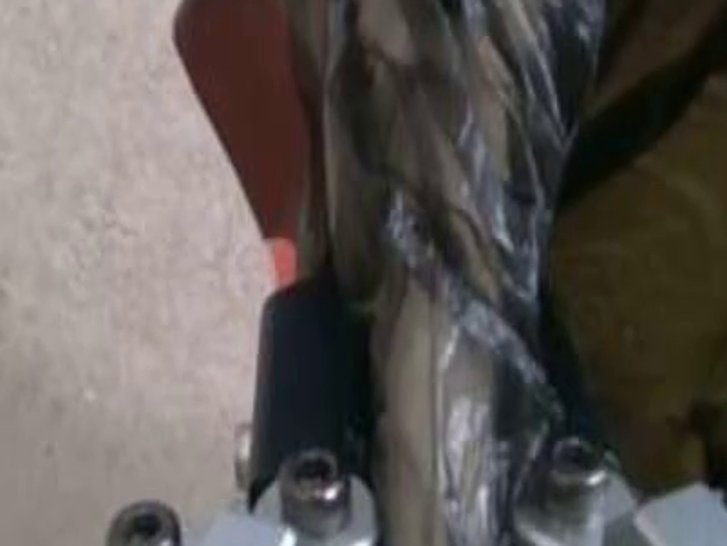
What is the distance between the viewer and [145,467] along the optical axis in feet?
1.528

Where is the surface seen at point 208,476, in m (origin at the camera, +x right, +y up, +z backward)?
(-0.085, -0.083, -0.482)

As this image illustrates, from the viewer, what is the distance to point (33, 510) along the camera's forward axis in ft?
1.423

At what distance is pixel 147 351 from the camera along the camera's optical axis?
490 mm

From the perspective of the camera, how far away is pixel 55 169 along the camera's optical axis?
503mm

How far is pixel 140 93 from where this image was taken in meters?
0.548

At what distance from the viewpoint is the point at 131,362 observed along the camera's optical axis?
1.586 ft

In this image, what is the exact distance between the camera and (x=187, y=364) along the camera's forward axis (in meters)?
0.499

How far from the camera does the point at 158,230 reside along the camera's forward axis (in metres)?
0.520

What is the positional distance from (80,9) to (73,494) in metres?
0.239

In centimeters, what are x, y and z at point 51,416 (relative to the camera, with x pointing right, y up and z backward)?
(-16.3, -5.6, -45.3)

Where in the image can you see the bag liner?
(463, 118)
